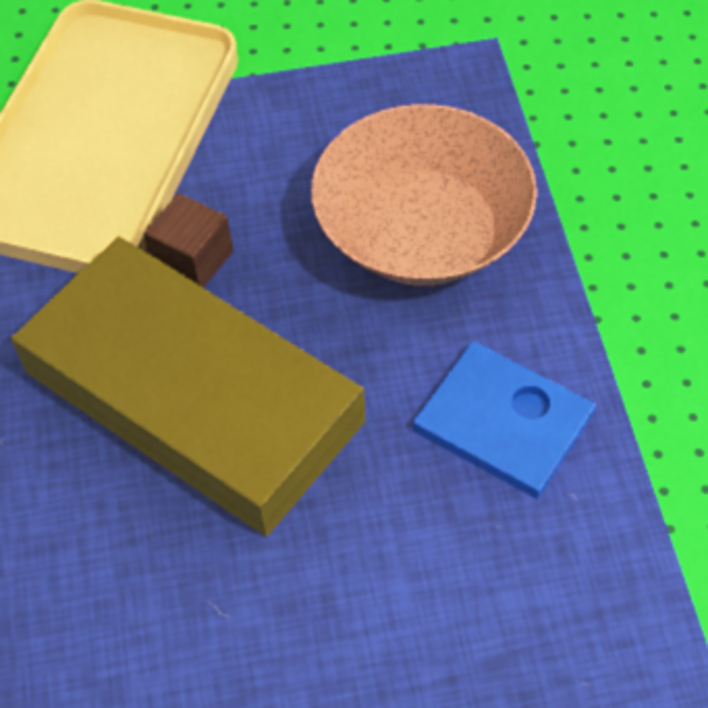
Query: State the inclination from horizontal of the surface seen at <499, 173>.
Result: 58 degrees
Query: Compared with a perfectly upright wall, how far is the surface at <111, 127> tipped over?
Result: 90 degrees
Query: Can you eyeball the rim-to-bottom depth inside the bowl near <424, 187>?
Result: 29 millimeters
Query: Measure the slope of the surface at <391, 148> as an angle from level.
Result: 58 degrees
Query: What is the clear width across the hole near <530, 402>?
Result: 18 millimeters
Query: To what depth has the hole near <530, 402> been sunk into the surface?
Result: 7 millimeters
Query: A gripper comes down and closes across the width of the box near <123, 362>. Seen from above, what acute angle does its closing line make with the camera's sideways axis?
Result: 50 degrees
